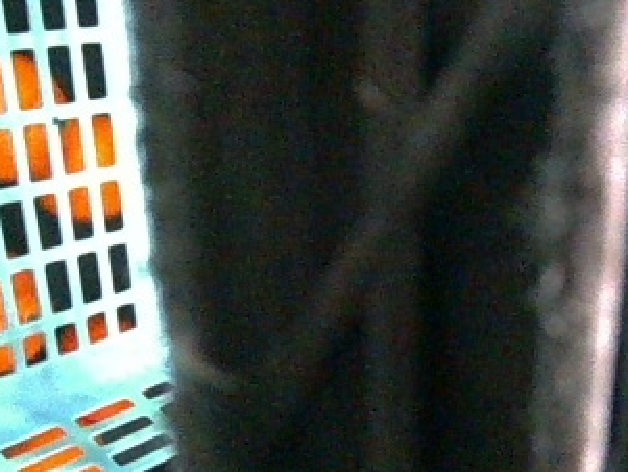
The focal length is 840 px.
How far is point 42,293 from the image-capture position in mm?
323

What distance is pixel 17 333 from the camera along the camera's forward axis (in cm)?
32.1

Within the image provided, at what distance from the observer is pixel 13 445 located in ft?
1.05

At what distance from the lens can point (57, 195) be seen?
1.044 ft
